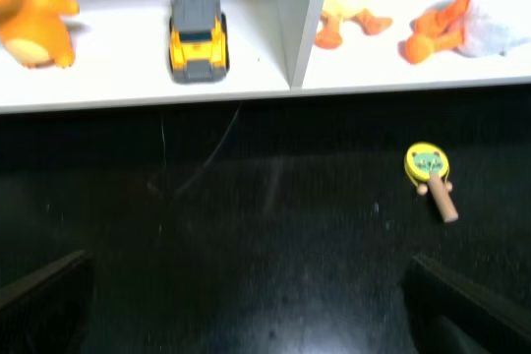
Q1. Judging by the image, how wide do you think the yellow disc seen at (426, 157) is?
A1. 5.1 centimeters

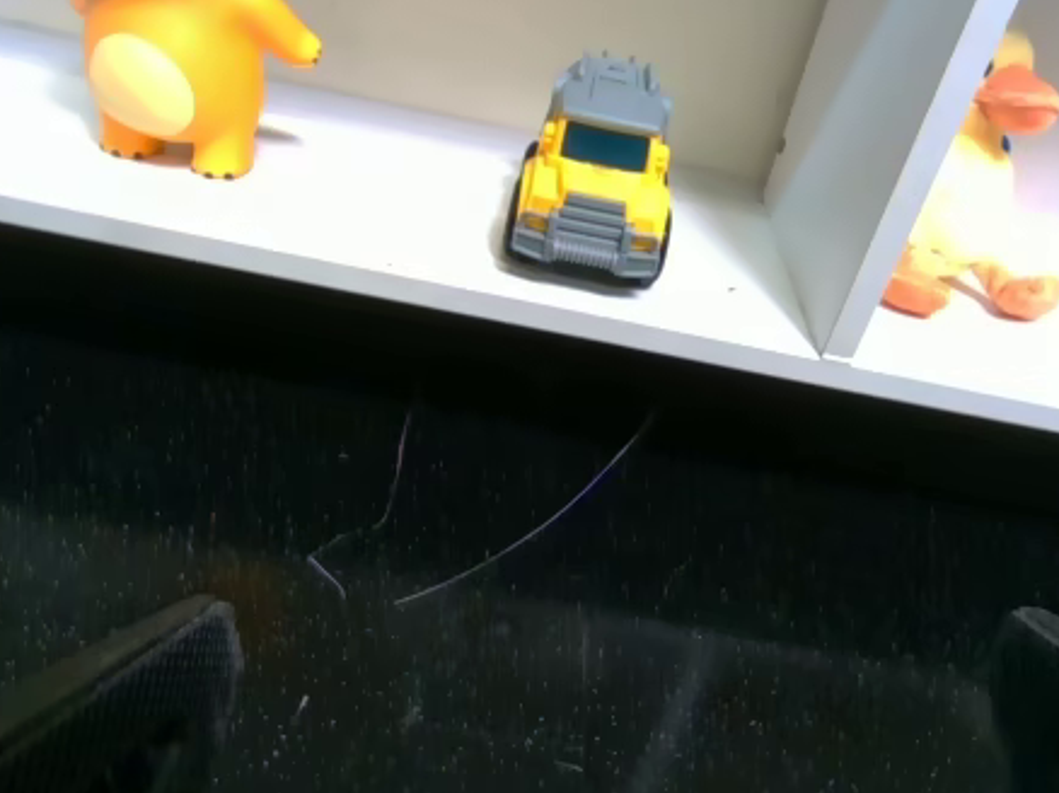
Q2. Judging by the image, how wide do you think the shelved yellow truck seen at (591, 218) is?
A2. 5.3 centimeters

